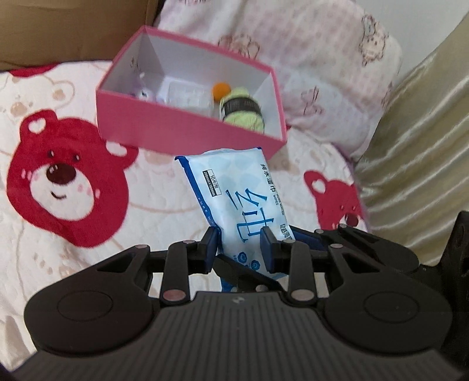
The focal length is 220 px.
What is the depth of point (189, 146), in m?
0.326
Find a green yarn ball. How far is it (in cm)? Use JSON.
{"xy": [242, 113], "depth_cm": 36.3}
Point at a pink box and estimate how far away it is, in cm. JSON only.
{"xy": [188, 132], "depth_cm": 29.4}
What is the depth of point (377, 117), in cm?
51.2
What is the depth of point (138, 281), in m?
0.069
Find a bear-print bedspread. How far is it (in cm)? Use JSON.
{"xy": [88, 205], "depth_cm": 24.8}
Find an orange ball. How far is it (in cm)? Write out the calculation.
Pixel: (221, 89)
Opposite edges: (212, 96), (228, 83)
Apparent size = √((228 - 212)² + (96 - 83)²) = 21 px
Physical size ≈ 4.0 cm
Distance = focal length × physical size / apparent size = 220 × 4.0 / 21 = 41.9 cm
